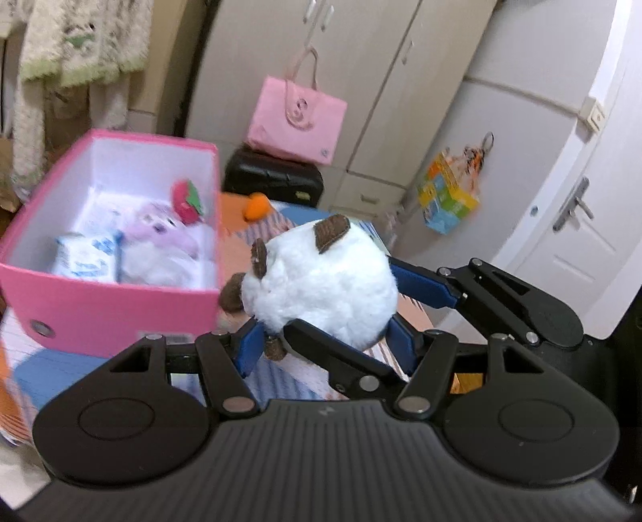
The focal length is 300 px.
> Which of the blue-and-white packet @ 86,261 and the pink bag @ 295,117 is the camera farther from?
the pink bag
> Find the depth of the black suitcase @ 273,181.
98.0 cm
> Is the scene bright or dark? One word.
Bright
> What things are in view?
A gripper holding a white and brown plush, a pink box with items inside, a pink bag, a black case, a small orange object, cabinets and a door are in view.
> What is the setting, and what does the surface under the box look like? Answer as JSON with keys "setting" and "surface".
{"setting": "indoor room", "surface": "multicolored patterned cloth"}
